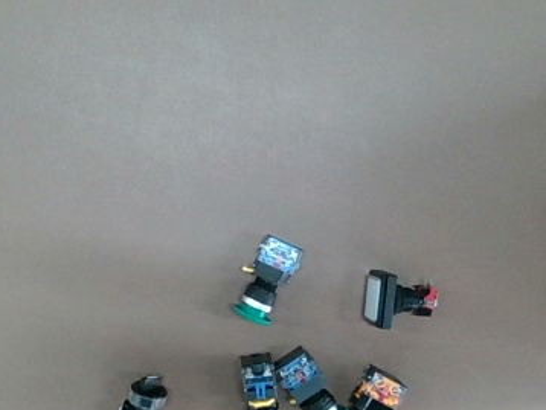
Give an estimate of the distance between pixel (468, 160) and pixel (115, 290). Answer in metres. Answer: approximately 0.351 metres
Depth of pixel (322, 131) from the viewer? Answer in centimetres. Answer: approximately 55.0 centimetres
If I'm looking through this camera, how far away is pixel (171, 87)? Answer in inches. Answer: approximately 21.1 inches
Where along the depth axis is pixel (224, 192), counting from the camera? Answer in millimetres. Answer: approximately 545 millimetres
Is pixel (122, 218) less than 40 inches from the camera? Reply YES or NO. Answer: YES
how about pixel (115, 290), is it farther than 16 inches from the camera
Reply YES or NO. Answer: YES
